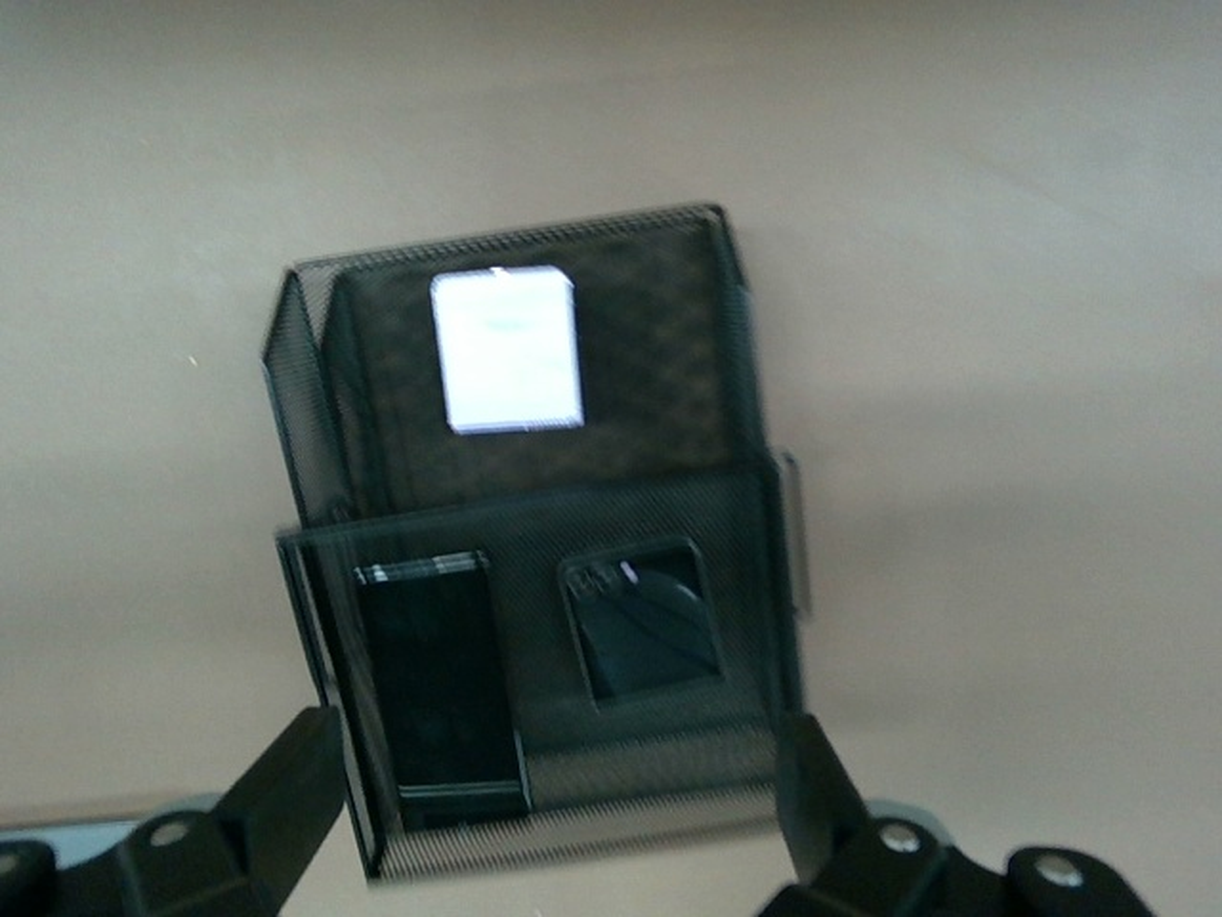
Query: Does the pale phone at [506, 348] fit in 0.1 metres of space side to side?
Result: Yep
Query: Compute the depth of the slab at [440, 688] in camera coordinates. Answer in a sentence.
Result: In this image, the depth of the slab at [440, 688] is roughly 40.4 centimetres.
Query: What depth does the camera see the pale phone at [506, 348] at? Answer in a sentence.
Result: From the lens, the pale phone at [506, 348] is about 40.8 centimetres away.
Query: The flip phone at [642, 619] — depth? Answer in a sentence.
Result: Relative to the camera, the flip phone at [642, 619] sits at a depth of 40.0 centimetres.
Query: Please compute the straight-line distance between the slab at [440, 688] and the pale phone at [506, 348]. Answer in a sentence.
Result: Between the slab at [440, 688] and the pale phone at [506, 348], the distance is 19.0 centimetres.
